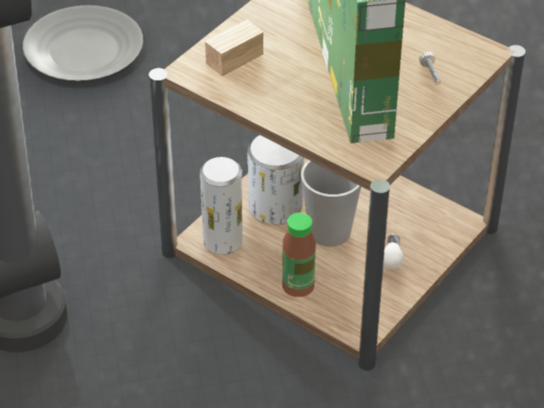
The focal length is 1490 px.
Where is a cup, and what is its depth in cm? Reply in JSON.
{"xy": [329, 204], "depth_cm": 191.6}
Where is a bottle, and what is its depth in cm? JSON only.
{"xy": [298, 257], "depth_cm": 186.9}
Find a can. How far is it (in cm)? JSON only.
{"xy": [274, 182], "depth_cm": 195.3}
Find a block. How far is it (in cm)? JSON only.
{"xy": [234, 48], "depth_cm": 176.5}
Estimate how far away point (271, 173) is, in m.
1.943
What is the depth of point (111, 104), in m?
2.213
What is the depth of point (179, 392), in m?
1.831
